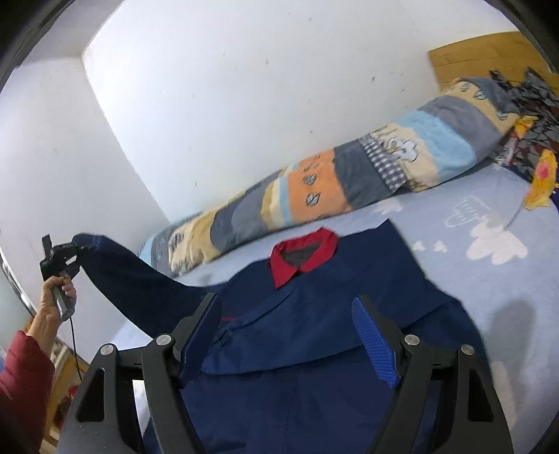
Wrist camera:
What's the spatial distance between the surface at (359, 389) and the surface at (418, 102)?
1224 mm

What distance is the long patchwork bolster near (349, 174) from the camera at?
545 mm

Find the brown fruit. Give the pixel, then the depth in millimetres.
Not in view

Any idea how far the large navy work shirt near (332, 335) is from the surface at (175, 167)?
1229 mm

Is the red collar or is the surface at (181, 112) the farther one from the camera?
The surface at (181, 112)

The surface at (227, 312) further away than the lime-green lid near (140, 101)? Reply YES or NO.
Lime-green lid not found

